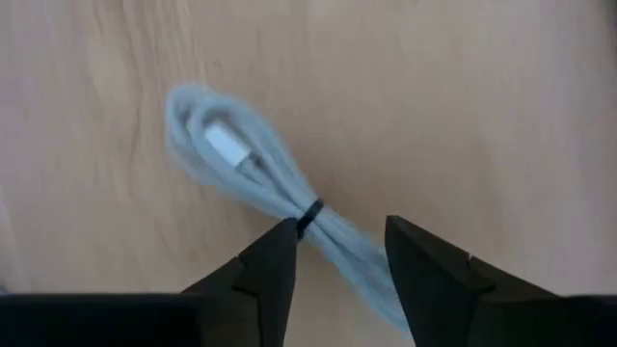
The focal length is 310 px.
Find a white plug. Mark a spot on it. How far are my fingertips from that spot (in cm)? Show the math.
Where the fingertips would meet: at (341, 229), depth ≈ 10.9 cm
White plug: at (222, 136), depth ≈ 12.2 cm
Ahead = object depth − fingertip depth = 12.2 − 10.9 = 1.3 cm
Right of the fingertips ≈ -4.5 cm
Down from the fingertips ≈ -3.4 cm
Distance = √(ahead² + right² + down²) = √(1.3² + (-4.5)² + (-3.4)²) = 5.8 cm
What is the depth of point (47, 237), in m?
0.129
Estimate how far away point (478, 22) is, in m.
0.128
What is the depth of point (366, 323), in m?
0.126
